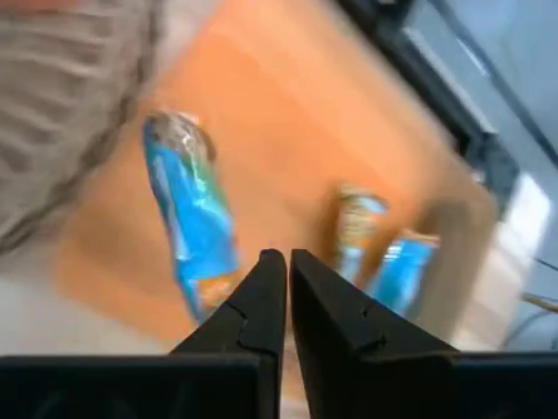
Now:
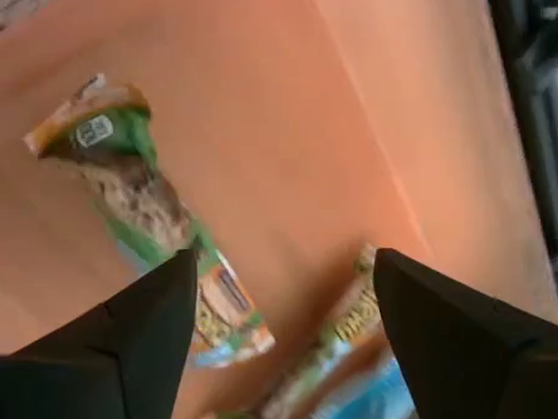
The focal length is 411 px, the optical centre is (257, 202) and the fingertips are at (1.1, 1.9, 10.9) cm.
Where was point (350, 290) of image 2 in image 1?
[341, 213]
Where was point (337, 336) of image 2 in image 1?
[346, 245]
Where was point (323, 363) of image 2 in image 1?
[346, 264]
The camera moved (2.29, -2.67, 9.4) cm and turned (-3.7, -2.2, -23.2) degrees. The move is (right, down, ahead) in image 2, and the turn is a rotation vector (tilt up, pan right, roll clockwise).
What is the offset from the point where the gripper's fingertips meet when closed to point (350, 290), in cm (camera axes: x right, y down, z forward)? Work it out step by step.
Same point in image 1: (341, 213)
Lens distortion: small
Corrected for the turn = (341, 213) rotated by (3.7, 2.2, 23.2) degrees = (351, 223)
Shift in y = 223 - 290 = -67 px
Pixels from centre = 223 - 202 = 21 px
Depth = (focal length * move down - pixels from centre * move ahead) / shift = (411 * (-2.67) - 21 * 9.4) / (-67) = (-1097.37 - 197.4) / (-67) = -1294.77 / (-67) = 19.3 cm
Right of the camera = (x - centre x) * depth / focal length = (350 - 257) * 19.3 / 411 = 4.4 cm
Down from the camera = (y - centre y) * depth / focal length = (290 - 202) * 19.3 / 411 = 4.1 cm
Offset = (right, down, depth) - fingertips = (4.4, 4.1, 19.3) - (1.1, 1.9, 10.9) = (3.3, 2.2, 8.4) cm
Would the fingertips close on that exact spot? no
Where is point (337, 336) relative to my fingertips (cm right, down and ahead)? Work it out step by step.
Same point in image 1: (346, 245)
Lens distortion: small
Corrected for the turn = (346, 245) rotated by (3.7, 2.2, 23.2) degrees = (343, 254)
Shift in y = 254 - 336 = -82 px
Pixels from centre = 254 - 202 = 52 px
Depth = (focal length * move down - pixels from centre * move ahead) / shift = (411 * (-2.67) - 52 * 9.4) / (-82) = (-1097.37 - 488.8) / (-82) = -1586.17 / (-82) = 19.3 cm
Right of the camera = (x - centre x) * depth / focal length = (337 - 257) * 19.3 / 411 = 3.8 cm
Down from the camera = (y - centre y) * depth / focal length = (336 - 202) * 19.3 / 411 = 6.3 cm
Offset = (right, down, depth) - fingertips = (3.8, 6.3, 19.3) - (1.1, 1.9, 10.9) = (2.7, 4.4, 8.4) cm
Would the fingertips close on that exact spot? no
